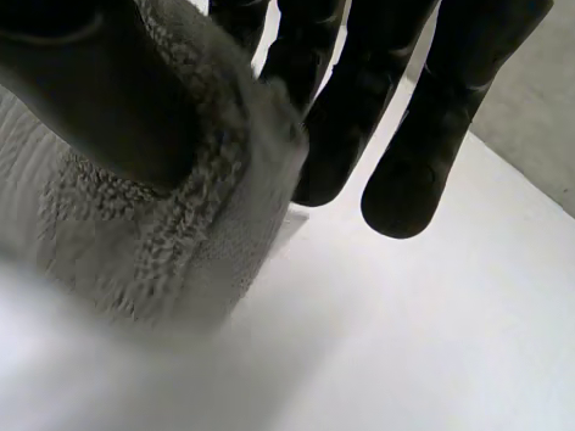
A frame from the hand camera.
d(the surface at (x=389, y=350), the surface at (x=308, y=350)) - 6 centimeters.
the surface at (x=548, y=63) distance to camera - 60 centimeters.
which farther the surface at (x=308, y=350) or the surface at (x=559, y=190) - The surface at (x=559, y=190).
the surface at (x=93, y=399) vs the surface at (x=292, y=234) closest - The surface at (x=93, y=399).
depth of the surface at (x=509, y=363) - 34 centimeters.
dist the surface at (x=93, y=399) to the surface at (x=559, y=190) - 62 centimeters.
